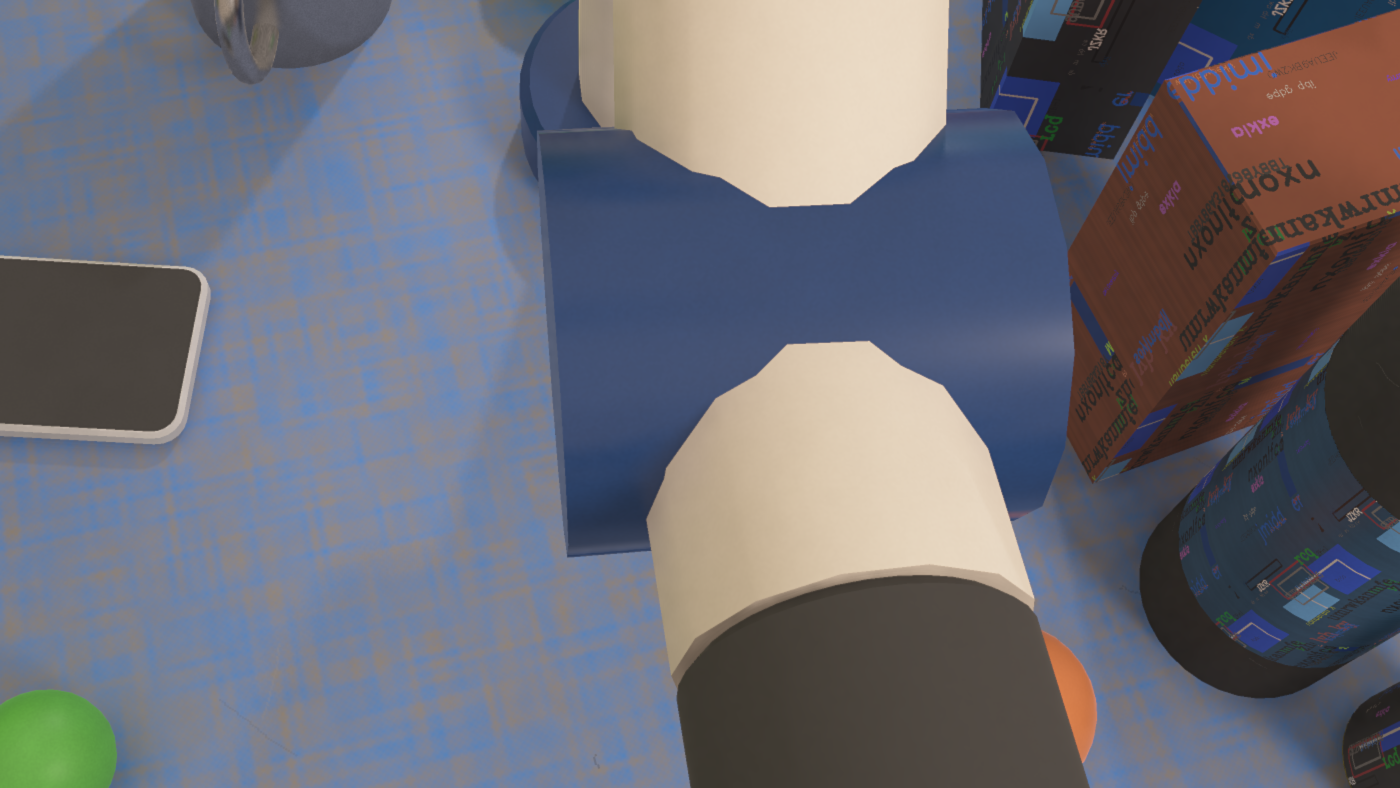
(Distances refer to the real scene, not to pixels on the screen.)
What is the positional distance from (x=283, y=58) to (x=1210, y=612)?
40.7 centimetres

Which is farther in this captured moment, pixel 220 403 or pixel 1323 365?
pixel 220 403

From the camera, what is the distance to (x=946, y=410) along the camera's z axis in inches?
10.25

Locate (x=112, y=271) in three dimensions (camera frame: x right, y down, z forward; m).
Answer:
(-0.216, -0.045, 0.558)

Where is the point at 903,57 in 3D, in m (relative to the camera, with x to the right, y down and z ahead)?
(0.036, -0.059, 0.267)

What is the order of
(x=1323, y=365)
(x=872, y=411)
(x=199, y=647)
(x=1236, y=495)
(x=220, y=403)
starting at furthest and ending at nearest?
1. (x=220, y=403)
2. (x=199, y=647)
3. (x=1236, y=495)
4. (x=1323, y=365)
5. (x=872, y=411)

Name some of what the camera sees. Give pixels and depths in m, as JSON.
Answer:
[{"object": "box", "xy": [1234, 243], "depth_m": 0.427}]

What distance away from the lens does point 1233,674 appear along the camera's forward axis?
0.513 meters

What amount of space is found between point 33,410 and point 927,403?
38.6 centimetres

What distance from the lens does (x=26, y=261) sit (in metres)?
0.557

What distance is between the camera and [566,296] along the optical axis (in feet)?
0.835

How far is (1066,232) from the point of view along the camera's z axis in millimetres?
605

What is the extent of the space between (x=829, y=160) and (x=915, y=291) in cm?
2.7

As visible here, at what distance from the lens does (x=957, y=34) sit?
645mm

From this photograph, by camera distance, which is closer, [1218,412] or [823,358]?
[823,358]

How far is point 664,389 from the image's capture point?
25.7cm

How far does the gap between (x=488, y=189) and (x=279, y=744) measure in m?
0.225

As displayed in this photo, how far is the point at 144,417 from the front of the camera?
534mm
